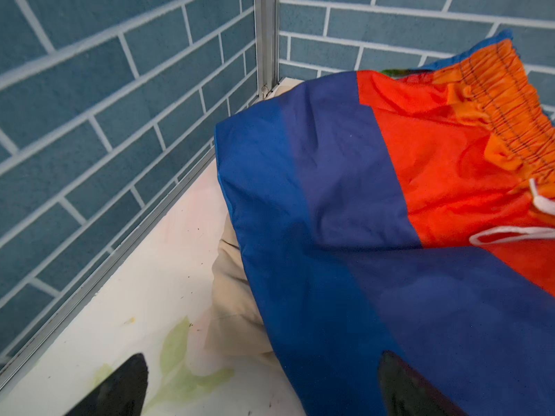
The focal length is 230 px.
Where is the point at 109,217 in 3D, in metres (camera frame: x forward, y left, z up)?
(0.249, 0.190, -0.011)

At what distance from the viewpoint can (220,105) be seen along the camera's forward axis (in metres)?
0.383

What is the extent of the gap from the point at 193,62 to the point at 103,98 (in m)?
0.134

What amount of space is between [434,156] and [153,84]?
277 mm

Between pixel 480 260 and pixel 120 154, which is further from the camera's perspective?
pixel 120 154

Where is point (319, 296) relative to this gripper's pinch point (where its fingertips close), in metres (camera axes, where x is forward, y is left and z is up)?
(0.047, -0.032, 0.009)

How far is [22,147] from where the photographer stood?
0.542 feet

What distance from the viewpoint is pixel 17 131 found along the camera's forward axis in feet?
0.525

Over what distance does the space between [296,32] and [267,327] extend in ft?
1.496

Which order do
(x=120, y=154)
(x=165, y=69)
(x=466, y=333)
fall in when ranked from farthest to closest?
(x=165, y=69) > (x=120, y=154) > (x=466, y=333)

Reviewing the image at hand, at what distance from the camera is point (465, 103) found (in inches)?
7.39

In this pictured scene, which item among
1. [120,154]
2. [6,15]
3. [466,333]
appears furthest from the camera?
[120,154]

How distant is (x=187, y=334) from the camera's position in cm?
17.0

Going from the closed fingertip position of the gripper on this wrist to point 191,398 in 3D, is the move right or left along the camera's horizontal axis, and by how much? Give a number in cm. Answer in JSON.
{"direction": "left", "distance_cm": 5.0}

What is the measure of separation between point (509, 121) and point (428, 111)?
4.7cm

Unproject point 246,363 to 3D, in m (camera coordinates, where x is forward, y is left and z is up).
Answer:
(0.160, 0.023, -0.105)

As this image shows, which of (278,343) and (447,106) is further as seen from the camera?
(447,106)

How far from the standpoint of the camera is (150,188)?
29.3cm

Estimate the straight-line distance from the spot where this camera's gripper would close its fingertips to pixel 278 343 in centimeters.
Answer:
4.5

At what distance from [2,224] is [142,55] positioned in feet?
0.614

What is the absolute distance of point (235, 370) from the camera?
0.514ft

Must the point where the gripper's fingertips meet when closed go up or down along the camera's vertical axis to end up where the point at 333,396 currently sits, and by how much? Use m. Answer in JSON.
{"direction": "down", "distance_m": 0.031}

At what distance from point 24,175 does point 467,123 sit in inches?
13.20

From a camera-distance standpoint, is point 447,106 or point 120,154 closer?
point 447,106

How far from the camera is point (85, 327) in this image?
0.170m

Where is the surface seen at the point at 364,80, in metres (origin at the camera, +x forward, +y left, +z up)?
(0.205, -0.070, 0.096)

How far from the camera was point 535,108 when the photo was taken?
174mm
